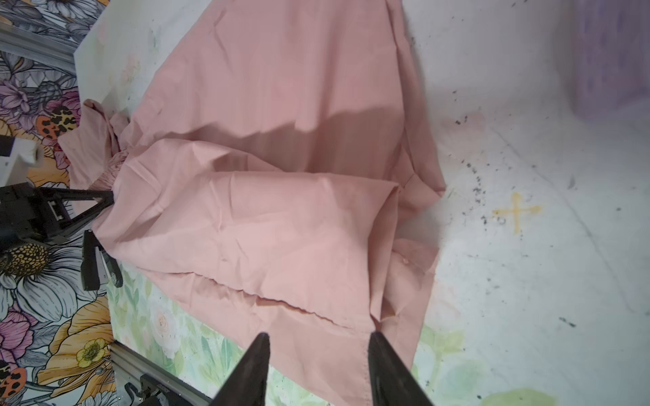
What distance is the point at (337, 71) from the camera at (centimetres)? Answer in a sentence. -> The point at (337, 71) appears at a camera distance of 21.6cm.
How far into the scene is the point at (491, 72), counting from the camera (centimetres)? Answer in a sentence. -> The point at (491, 72) sits 16.0cm from the camera.
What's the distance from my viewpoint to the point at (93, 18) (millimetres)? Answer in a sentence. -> In this image, the depth of the point at (93, 18) is roughly 504mm.
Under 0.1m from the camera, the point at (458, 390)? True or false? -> false
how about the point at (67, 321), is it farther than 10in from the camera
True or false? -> true
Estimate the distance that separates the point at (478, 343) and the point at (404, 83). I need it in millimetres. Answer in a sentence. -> Measured point to point, the point at (478, 343) and the point at (404, 83) are 205mm apart.
